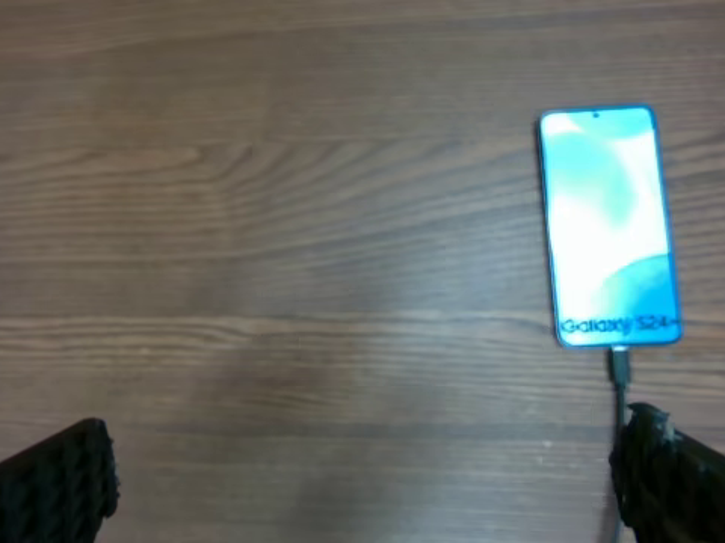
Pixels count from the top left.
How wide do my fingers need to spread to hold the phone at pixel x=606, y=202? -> About 0.077 m, judging by the image.
